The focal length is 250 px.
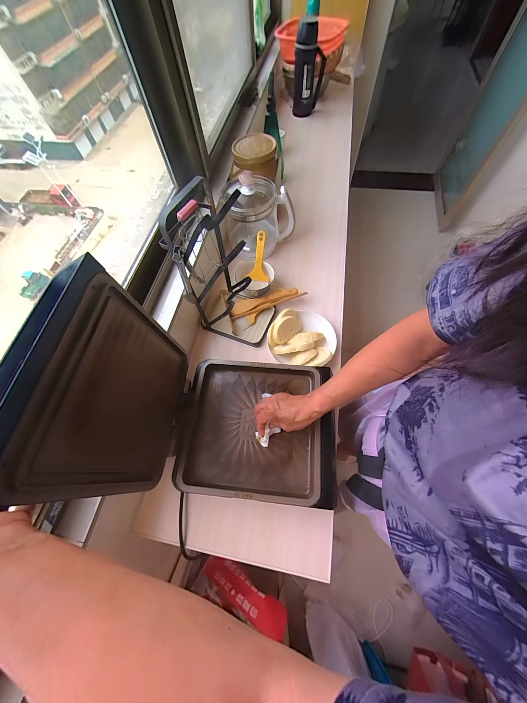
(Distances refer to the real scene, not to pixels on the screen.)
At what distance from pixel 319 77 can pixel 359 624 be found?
8.149 ft

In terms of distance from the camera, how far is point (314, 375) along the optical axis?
0.548m

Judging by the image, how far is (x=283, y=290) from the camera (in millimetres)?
700

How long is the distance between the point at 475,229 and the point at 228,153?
1638 mm

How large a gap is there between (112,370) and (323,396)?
0.335 metres

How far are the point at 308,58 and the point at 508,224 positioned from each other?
4.665ft

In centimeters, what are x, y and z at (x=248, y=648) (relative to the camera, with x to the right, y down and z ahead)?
(-0.9, 18.8, 15.5)

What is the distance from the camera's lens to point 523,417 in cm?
16.4

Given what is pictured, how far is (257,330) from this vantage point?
67.3 centimetres

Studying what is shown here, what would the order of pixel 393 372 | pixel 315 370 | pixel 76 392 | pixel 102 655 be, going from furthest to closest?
pixel 315 370 > pixel 393 372 > pixel 76 392 > pixel 102 655

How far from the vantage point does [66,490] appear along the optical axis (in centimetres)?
27.1

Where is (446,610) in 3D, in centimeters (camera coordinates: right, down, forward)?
(12.1, 17.2, 16.3)

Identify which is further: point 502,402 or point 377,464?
point 377,464

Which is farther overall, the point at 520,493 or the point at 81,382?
the point at 81,382

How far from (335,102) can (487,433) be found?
6.324 ft

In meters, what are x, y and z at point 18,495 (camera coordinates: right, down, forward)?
(-0.228, 0.134, 0.228)

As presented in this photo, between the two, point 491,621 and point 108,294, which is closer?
point 491,621

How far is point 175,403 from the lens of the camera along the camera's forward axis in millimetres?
509

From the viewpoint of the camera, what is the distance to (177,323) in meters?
0.699

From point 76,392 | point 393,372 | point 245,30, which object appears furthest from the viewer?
point 245,30

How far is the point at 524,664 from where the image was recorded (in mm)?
130

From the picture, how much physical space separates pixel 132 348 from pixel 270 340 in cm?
33.3

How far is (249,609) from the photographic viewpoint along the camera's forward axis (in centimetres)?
68.5
